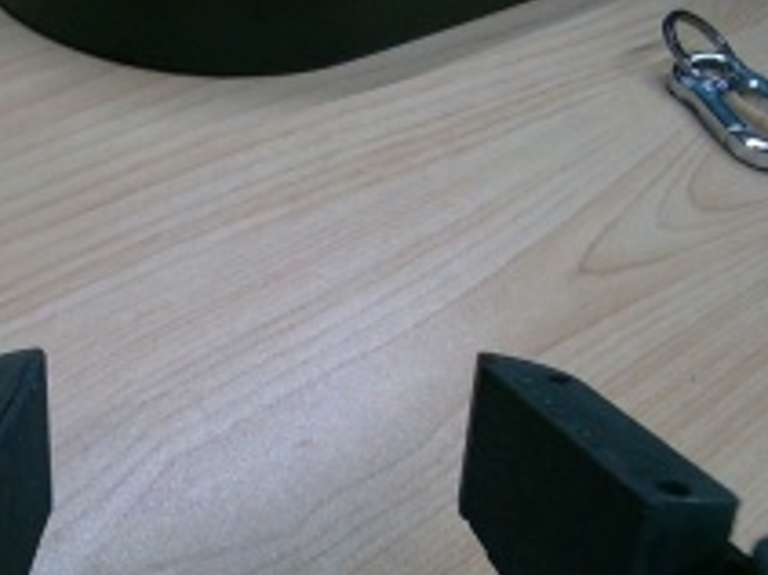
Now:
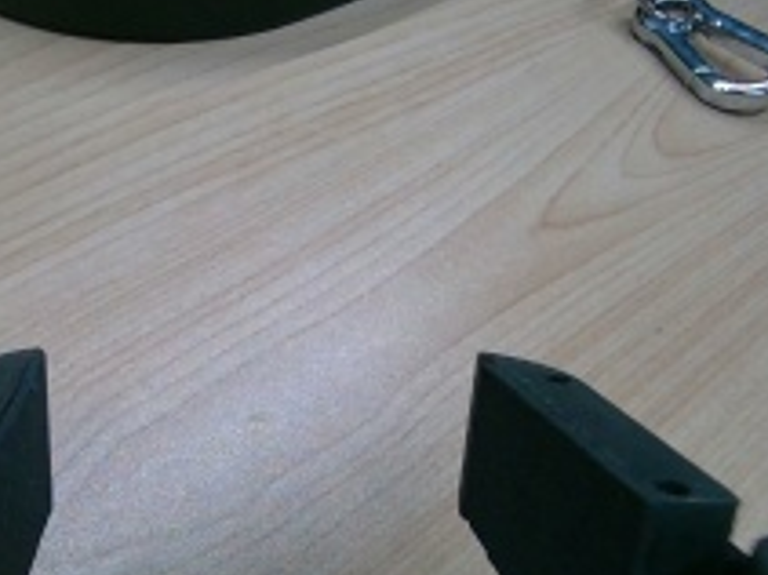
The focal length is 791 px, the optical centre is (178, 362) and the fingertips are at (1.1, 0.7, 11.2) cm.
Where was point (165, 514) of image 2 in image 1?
[217, 532]
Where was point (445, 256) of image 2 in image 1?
[487, 296]
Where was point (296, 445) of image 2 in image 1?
[343, 472]
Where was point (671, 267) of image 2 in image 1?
[705, 318]
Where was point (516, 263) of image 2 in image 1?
[555, 306]
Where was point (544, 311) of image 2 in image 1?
[582, 354]
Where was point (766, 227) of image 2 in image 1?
out of view
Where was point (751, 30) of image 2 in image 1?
out of view
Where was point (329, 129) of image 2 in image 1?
[375, 167]
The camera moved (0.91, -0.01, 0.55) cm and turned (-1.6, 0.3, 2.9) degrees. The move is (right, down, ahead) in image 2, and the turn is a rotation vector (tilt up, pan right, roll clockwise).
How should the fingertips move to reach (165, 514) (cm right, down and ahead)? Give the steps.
Same point in image 1: (217, 532)
Lens distortion: small
Corrected for the turn = (217, 532) rotated by (1.6, -0.3, -2.9) degrees = (221, 507)
Disparity in x = 221 - 165 = 56 px
Pixels from centre = 221 - 178 = 43 px
Depth = (focal length * move right - pixels from centre * move ahead) / disparity = (791 * 0.91 - 43 * 0.55) / 56 = (719.81 - 23.65) / 56 = 696.16 / 56 = 12.4 cm
Right of the camera = (x - centre x) * depth / focal length = (165 - 178) * 12.4 / 791 = -0.2 cm
Down from the camera = (y - centre y) * depth / focal length = (514 - 362) * 12.4 / 791 = 2.4 cm
From the fingertips = (right, down, depth) - fingertips = (-0.2, 2.4, 12.4) - (1.1, 0.7, 11.2) = (-1.3, 1.7, 1.2) cm
Between the fingers? no
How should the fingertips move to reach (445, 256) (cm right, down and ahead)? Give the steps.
Same point in image 1: (487, 296)
Lens distortion: small
Corrected for the turn = (487, 296) rotated by (1.6, -0.3, -2.9) degrees = (479, 258)
Disparity in x = 479 - 445 = 34 px
Pixels from centre = 479 - 178 = 301 px
Depth = (focal length * move right - pixels from centre * move ahead) / disparity = (791 * 0.91 - 301 * 0.55) / 34 = (719.81 - 165.55) / 34 = 554.26 / 34 = 16.3 cm
Right of the camera = (x - centre x) * depth / focal length = (445 - 178) * 16.3 / 791 = 5.5 cm
Down from the camera = (y - centre y) * depth / focal length = (256 - 362) * 16.3 / 791 = -2.2 cm
From the fingertips = (right, down, depth) - fingertips = (5.5, -2.2, 16.3) - (1.1, 0.7, 11.2) = (4.4, -2.9, 5.1) cm
Between the fingers? no
